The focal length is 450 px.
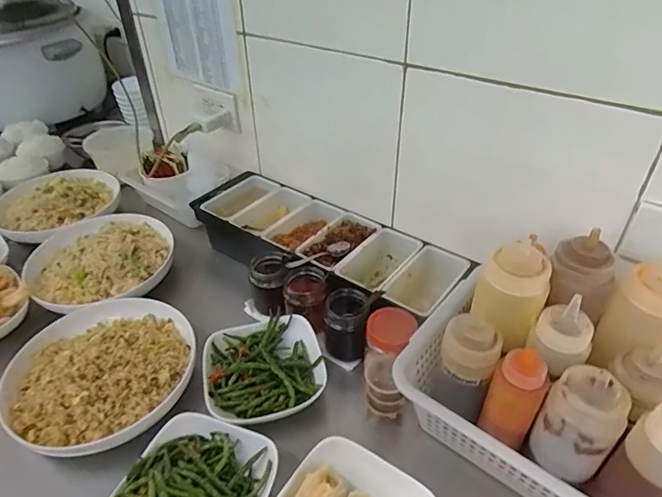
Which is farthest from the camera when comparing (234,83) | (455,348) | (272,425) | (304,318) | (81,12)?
(81,12)

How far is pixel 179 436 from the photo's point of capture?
1.700 ft

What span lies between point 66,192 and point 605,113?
35.90 inches

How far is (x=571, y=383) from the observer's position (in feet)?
1.36

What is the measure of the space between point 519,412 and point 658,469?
11.9 cm

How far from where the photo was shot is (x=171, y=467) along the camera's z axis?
0.48m

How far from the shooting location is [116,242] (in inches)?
29.55

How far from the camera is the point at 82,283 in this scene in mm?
704

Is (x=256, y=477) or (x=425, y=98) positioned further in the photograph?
(x=425, y=98)

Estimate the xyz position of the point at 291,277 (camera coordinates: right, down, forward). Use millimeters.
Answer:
(-57, 42, 656)

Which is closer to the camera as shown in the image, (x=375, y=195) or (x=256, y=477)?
(x=256, y=477)

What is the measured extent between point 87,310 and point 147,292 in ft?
0.29

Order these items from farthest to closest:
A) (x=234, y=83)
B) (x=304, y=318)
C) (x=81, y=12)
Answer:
(x=81, y=12), (x=234, y=83), (x=304, y=318)

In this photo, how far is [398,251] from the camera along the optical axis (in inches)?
29.61

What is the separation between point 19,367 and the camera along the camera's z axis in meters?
0.63

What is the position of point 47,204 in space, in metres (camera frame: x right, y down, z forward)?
(-0.525, -0.082, 0.841)

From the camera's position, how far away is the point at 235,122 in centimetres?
84.5

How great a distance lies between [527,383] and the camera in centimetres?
43.5

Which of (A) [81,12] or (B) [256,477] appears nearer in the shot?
(B) [256,477]

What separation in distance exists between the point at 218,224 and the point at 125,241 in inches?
6.52

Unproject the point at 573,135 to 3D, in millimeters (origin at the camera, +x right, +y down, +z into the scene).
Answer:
(335, -155, 627)

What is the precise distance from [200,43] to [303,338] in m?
0.55

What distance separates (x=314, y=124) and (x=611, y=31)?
50.9 centimetres
